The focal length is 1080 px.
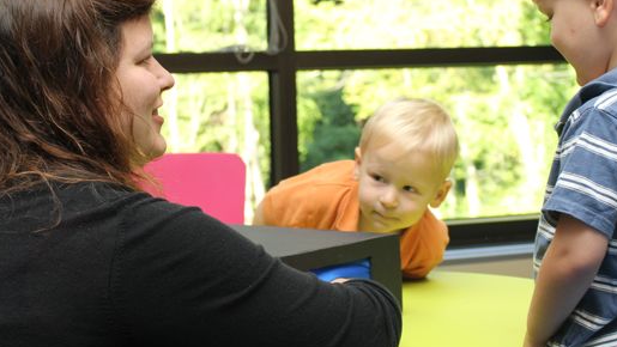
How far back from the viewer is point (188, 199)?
2.79 metres

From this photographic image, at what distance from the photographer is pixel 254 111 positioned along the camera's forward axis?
420 centimetres

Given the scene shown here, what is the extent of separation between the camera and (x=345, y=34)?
14.0 feet

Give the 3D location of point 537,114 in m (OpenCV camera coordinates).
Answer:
(0.97, -0.25, 4.55)

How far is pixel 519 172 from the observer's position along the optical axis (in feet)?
14.9

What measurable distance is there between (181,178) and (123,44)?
147cm

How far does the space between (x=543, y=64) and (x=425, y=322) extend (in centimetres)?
300

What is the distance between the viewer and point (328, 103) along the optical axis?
426cm

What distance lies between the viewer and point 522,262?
428 cm

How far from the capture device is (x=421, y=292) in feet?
6.57

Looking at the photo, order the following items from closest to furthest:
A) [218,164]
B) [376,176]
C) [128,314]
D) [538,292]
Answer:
[128,314], [538,292], [376,176], [218,164]

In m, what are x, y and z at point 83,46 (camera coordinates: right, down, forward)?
(-0.26, -0.15, 1.28)

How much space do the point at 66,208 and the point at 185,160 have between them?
1635 millimetres

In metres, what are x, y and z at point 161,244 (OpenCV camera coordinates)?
(-0.15, 0.07, 1.14)

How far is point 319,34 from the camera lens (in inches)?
166

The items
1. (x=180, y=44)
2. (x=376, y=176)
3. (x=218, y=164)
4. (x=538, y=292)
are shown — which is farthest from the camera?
(x=180, y=44)

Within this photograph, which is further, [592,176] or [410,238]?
[410,238]

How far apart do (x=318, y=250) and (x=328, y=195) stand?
0.75 metres

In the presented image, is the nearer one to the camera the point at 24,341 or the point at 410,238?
the point at 24,341

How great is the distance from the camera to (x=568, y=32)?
1470 mm

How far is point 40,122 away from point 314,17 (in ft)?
9.87

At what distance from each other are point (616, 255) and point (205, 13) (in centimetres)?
294

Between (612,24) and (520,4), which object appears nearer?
(612,24)
